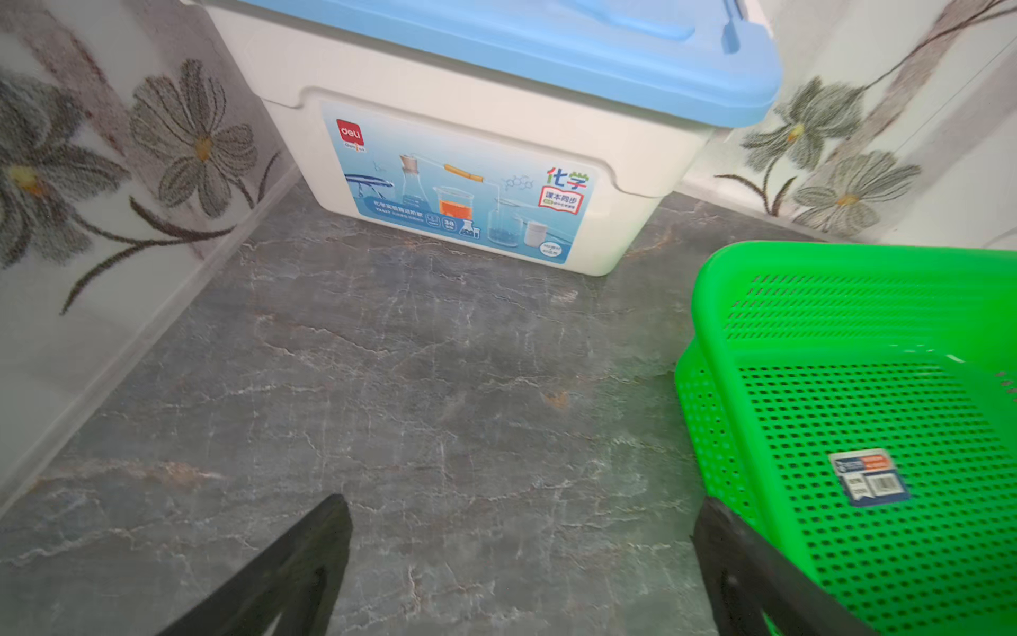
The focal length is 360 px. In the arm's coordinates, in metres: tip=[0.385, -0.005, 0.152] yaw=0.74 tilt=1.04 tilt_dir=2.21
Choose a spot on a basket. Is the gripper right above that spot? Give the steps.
Basket: pixel (853, 347)
Spot straight below the gripper: (476, 538)
Offset right in the picture ≈ 0.326 m
Offset up in the picture ≈ 0.137 m
Picture right, in the arm's axes = (cos(yaw), sin(yaw)) = (cos(0.74), sin(0.74)) = (0.738, 0.674)
Picture up, in the arm's axes = (-sin(yaw), cos(yaw)) = (-0.674, 0.738)
Move = offset right * picture right + offset up * picture up = 0.326 * (0.738, 0.674) + 0.137 * (-0.674, 0.738) = (0.148, 0.321) m
New position = tip + move = (0.385, -0.005) + (0.148, 0.321) = (0.533, 0.316) m
Distance to move = sqrt(0.148^2 + 0.321^2) = 0.353 m
Lined up (within 0.02 m)? 0.353 >= 0.02, so no
